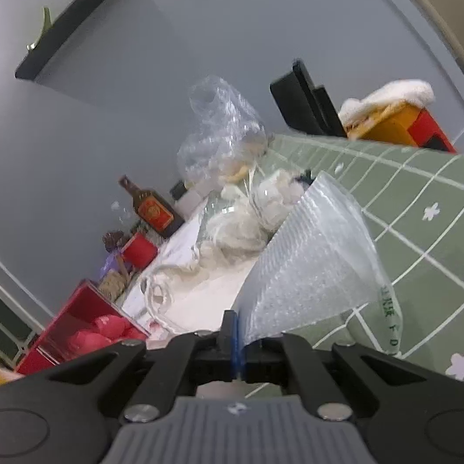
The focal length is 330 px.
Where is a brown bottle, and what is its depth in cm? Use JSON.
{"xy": [150, 207], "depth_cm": 101.1}
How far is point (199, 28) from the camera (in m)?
0.997
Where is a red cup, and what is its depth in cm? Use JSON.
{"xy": [138, 250], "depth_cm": 94.1}
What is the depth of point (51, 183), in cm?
114.0
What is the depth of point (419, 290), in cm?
14.4
